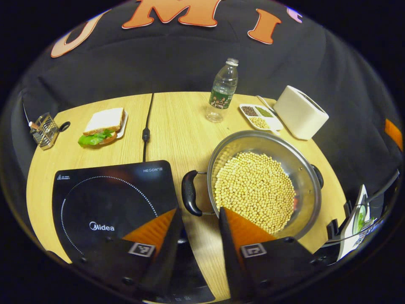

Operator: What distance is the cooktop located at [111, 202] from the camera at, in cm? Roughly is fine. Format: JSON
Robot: {"result_cm": 16}
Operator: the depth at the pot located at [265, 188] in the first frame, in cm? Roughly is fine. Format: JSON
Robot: {"result_cm": 27}
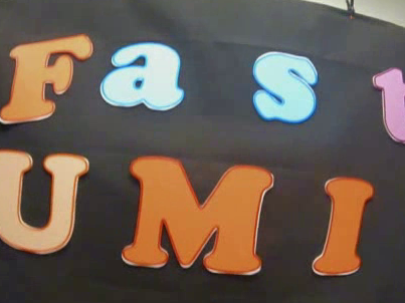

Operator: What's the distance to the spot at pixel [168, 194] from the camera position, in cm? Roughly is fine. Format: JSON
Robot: {"result_cm": 67}
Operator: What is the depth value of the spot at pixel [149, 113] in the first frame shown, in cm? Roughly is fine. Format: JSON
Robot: {"result_cm": 38}
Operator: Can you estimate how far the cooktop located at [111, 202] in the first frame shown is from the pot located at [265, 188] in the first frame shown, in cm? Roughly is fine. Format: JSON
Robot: {"result_cm": 30}
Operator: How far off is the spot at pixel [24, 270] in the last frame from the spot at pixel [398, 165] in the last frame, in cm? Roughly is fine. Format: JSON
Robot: {"result_cm": 98}
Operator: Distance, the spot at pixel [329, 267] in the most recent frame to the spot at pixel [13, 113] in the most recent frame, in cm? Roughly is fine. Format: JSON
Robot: {"result_cm": 88}
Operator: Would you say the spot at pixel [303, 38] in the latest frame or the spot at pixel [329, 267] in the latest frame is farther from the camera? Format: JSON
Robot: {"result": "spot at pixel [303, 38] in the latest frame"}
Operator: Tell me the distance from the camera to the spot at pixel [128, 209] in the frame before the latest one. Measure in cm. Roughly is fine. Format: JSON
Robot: {"result_cm": 16}
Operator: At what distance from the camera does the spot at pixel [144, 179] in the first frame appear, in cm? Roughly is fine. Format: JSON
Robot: {"result_cm": 20}
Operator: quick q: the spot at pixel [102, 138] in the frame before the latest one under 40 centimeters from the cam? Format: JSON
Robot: {"result": true}
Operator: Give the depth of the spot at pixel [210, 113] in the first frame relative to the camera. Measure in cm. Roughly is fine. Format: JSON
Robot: {"result_cm": 38}
